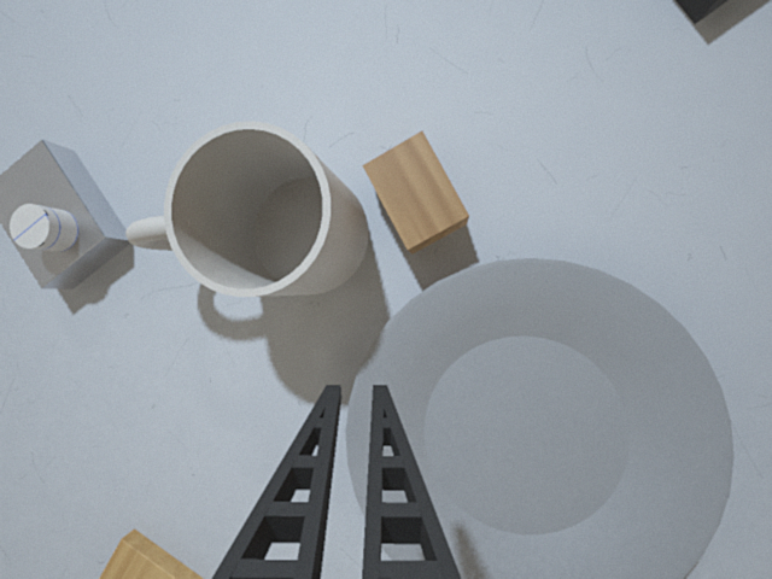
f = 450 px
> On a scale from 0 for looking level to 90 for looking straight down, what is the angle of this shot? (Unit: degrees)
82
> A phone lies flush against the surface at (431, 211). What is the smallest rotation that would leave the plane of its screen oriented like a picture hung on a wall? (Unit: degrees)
90
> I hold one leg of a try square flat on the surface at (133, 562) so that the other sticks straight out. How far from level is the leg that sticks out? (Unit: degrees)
90
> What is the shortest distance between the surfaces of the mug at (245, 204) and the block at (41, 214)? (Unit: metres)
0.041
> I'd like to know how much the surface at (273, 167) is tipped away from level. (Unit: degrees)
90
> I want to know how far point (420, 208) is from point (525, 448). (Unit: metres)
0.134
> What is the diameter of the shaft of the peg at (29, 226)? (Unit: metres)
0.023
